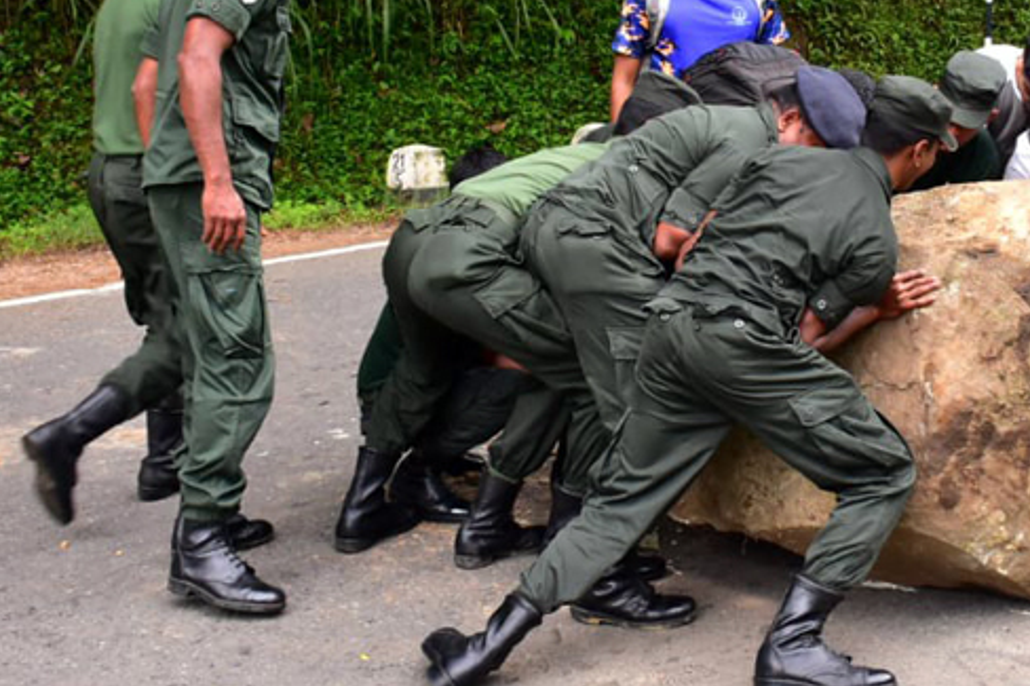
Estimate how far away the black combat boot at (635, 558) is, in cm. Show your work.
Opposite edges: (550, 499), (671, 573)
Real span ≈ 39.4 cm
Span in the image = sqrt((671 - 550)^2 + (573 - 499)^2) = 142 px
Focal length ≈ 1550 px
Depth = focal length * real span / span in the image = 1550 * 39.4 / 142 = 430.1 cm
